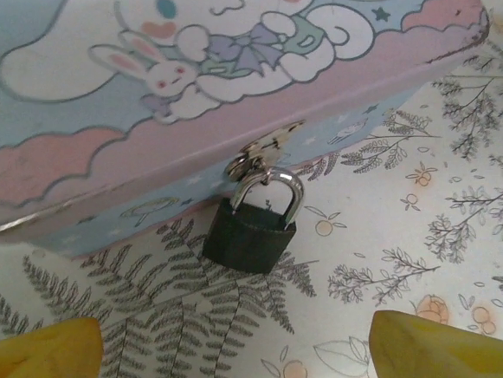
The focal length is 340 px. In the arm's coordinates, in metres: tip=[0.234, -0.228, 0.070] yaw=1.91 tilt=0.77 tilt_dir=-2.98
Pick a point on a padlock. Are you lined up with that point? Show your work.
Padlock: pixel (248, 239)
Going straight down, the gripper lands at: (214, 325)
Error right in the image ~ 0.010 m
Error up in the image ~ 0.032 m
Image right, in the arm's axes = (cos(yaw), sin(yaw)) = (cos(1.91), sin(1.91)) = (-0.333, 0.943)
Image up, in the arm's axes = (-sin(yaw), cos(yaw)) = (-0.943, -0.333)
Move = error right * image right + error up * image up = 0.010 * (-0.333, 0.943) + 0.032 * (-0.943, -0.333) = (-0.034, -0.001) m
New position = tip + move = (0.234, -0.228) + (-0.034, -0.001) = (0.200, -0.229) m
Distance to move = sqrt((-0.034)**2 + (-0.001)**2) = 0.034 m
Lined up (within 0.02 m)? 0.034 >= 0.02, so no
